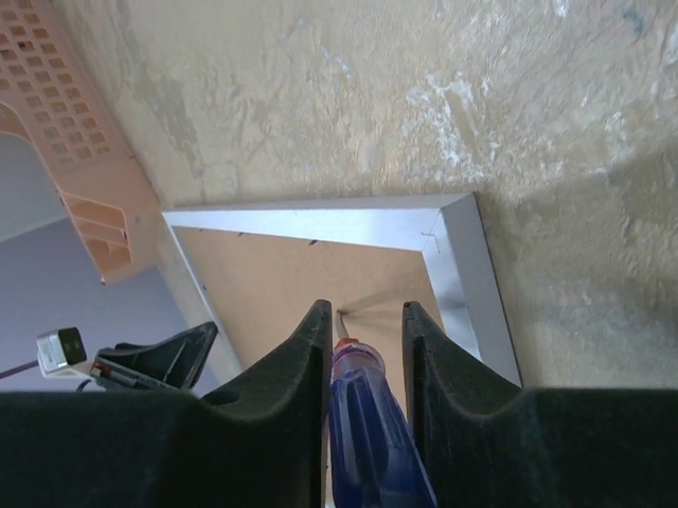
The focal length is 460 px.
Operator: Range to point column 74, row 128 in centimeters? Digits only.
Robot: 56.3
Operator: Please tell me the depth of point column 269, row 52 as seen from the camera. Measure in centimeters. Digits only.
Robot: 20.6
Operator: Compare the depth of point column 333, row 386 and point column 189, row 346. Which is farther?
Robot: point column 189, row 346
